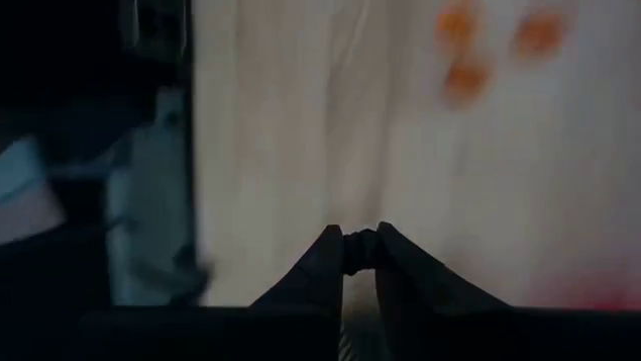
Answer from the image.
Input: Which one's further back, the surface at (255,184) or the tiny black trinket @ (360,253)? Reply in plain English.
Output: My answer is the surface at (255,184).
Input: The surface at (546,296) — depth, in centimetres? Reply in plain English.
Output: It's roughly 18.5 centimeters from the lens.
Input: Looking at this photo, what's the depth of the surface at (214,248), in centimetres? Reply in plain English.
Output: The depth is 33.1 centimeters.
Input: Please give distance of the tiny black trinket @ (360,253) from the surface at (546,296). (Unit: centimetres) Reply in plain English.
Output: I get 14.6 centimeters.
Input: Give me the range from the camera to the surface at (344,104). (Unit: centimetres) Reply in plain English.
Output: The depth is 23.4 centimeters.
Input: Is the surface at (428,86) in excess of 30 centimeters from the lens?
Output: Nope.
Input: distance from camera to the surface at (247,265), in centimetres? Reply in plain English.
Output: 31.0 centimeters.
